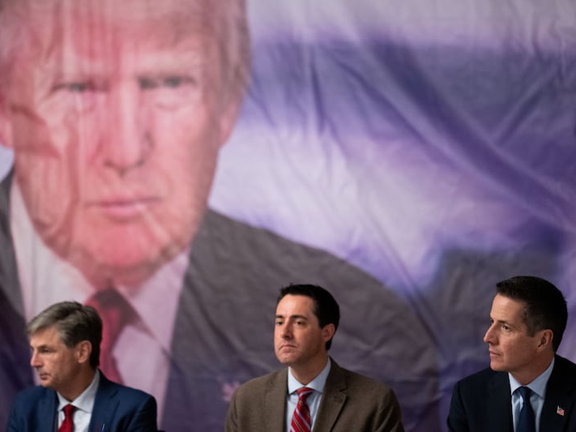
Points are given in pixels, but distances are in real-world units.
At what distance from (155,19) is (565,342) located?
243 centimetres

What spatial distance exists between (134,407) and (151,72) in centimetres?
203

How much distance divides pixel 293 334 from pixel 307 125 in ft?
5.13

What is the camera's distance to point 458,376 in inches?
295

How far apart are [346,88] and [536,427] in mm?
2292

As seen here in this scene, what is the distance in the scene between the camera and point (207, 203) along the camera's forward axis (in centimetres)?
814

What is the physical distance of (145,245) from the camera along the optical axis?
8250mm

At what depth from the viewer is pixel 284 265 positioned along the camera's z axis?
795 centimetres

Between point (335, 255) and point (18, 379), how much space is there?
67.2 inches

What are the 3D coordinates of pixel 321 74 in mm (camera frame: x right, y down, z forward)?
(144, -615, 7930)

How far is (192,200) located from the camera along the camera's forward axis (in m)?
8.16

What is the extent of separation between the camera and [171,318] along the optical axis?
8164 millimetres

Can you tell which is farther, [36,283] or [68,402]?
[36,283]

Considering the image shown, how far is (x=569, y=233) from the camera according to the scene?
7312 mm

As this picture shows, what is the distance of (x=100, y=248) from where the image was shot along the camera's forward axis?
8344 millimetres

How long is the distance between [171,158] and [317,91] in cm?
76

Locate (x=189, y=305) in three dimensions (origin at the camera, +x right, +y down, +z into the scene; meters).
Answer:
(-0.44, 0.40, 8.14)

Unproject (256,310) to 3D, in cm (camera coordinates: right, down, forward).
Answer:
(-14, 41, 799)

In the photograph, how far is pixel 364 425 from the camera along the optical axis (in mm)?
6387
